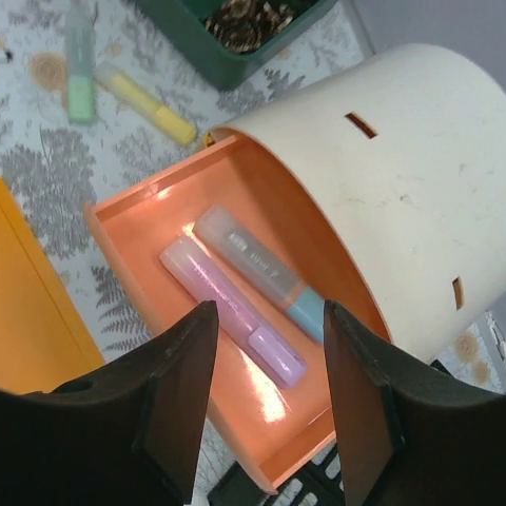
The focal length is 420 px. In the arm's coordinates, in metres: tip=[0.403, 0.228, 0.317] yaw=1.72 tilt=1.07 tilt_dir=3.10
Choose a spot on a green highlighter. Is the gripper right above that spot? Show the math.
Green highlighter: at (79, 37)
Spot straight below the gripper: (181, 321)
Gap right in the image ≈ -0.116 m
Gap up in the image ≈ 0.283 m
Image right, in the arm's axes = (cos(yaw), sin(yaw)) = (cos(1.72), sin(1.72)) = (-0.149, 0.989)
Image up, in the arm's axes = (-sin(yaw), cos(yaw)) = (-0.989, -0.149)
Move = gap right * image right + gap up * image up = -0.116 * (-0.149, 0.989) + 0.283 * (-0.989, -0.149) = (-0.263, -0.157) m
Goal = tip + move = (0.403, 0.228) + (-0.263, -0.157) = (0.140, 0.071) m
Distance to move = sqrt((-0.263)^2 + (-0.157)^2) = 0.306 m
Lined up (within 0.02 m)? 0.306 >= 0.02, so no
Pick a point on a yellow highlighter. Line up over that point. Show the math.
Yellow highlighter: at (110, 76)
Spot straight below the gripper: (181, 321)
Gap right in the image ≈ -0.085 m
Gap up in the image ≈ 0.249 m
Image right, in the arm's axes = (cos(yaw), sin(yaw)) = (cos(1.72), sin(1.72)) = (-0.149, 0.989)
Image up, in the arm's axes = (-sin(yaw), cos(yaw)) = (-0.989, -0.149)
Move = gap right * image right + gap up * image up = -0.085 * (-0.149, 0.989) + 0.249 * (-0.989, -0.149) = (-0.234, -0.121) m
Goal = tip + move = (0.403, 0.228) + (-0.234, -0.121) = (0.169, 0.107) m
Distance to move = sqrt((-0.234)^2 + (-0.121)^2) = 0.263 m
Already lined up (within 0.02 m)? 0.263 >= 0.02, so no
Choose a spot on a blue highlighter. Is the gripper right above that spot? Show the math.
Blue highlighter: at (217, 229)
Spot straight below the gripper: (181, 321)
Gap right in the image ≈ 0.000 m
Gap up in the image ≈ 0.055 m
Image right, in the arm's axes = (cos(yaw), sin(yaw)) = (cos(1.72), sin(1.72)) = (-0.149, 0.989)
Image up, in the arm's axes = (-sin(yaw), cos(yaw)) = (-0.989, -0.149)
Move = gap right * image right + gap up * image up = 0.000 * (-0.149, 0.989) + 0.055 * (-0.989, -0.149) = (-0.054, -0.008) m
Goal = tip + move = (0.403, 0.228) + (-0.054, -0.008) = (0.349, 0.220) m
Distance to move = sqrt((-0.054)^2 + (-0.008)^2) = 0.055 m
Lined up (within 0.02 m)? 0.055 >= 0.02, so no
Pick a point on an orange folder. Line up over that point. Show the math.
Orange folder: at (12, 331)
Spot straight below the gripper: (181, 321)
Gap right in the image ≈ -0.153 m
Gap up in the image ≈ -0.010 m
Image right, in the arm's axes = (cos(yaw), sin(yaw)) = (cos(1.72), sin(1.72)) = (-0.149, 0.989)
Image up, in the arm's axes = (-sin(yaw), cos(yaw)) = (-0.989, -0.149)
Move = gap right * image right + gap up * image up = -0.153 * (-0.149, 0.989) + (-0.010) * (-0.989, -0.149) = (0.033, -0.150) m
Goal = tip + move = (0.403, 0.228) + (0.033, -0.150) = (0.436, 0.078) m
Distance to move = sqrt(0.033^2 + (-0.150)^2) = 0.154 m
Already lined up (within 0.02 m)? 0.154 >= 0.02, so no
